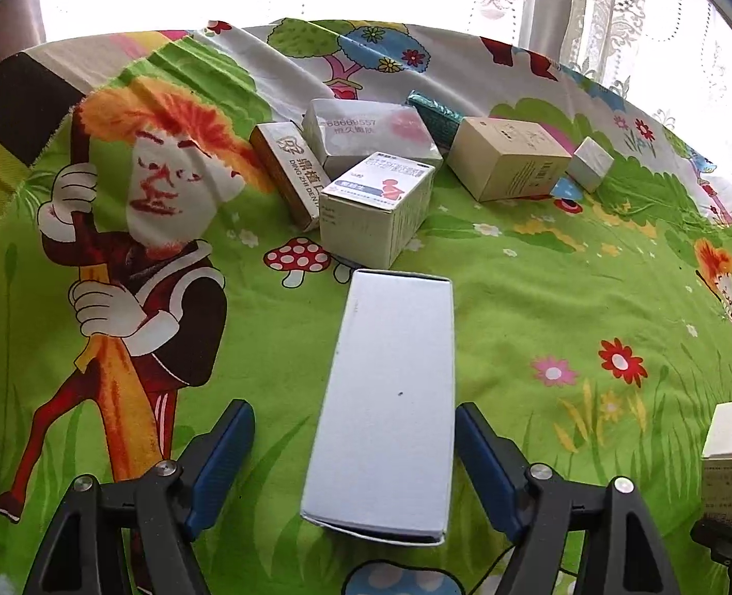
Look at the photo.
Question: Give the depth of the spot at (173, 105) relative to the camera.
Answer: 5.2 inches

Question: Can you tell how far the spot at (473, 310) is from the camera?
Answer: 6.1 inches

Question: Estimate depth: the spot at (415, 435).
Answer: 2.9 inches

